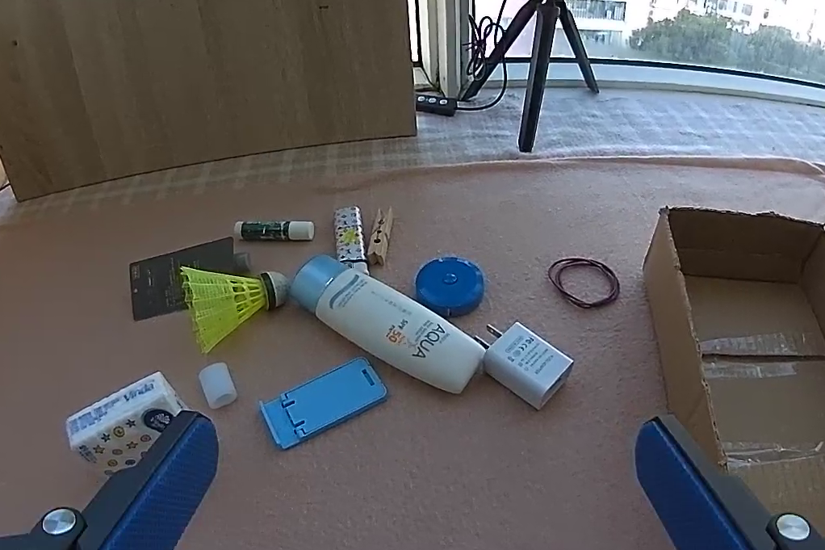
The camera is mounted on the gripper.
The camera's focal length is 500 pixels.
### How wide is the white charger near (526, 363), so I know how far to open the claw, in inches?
2.0 in.

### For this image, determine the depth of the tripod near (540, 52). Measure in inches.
18.3 in.

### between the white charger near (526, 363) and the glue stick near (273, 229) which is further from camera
The glue stick.

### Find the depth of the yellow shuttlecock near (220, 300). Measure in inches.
12.6 in.

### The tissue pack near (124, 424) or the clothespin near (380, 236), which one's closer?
The tissue pack.

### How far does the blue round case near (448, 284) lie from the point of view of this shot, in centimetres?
35.6 cm.

